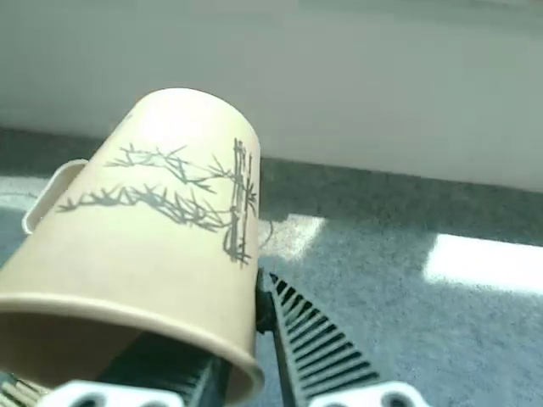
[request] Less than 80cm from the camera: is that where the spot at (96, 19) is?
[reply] Yes
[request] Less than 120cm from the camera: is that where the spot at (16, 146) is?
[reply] Yes
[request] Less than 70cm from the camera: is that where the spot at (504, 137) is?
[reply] Yes
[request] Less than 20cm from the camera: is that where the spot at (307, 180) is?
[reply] No
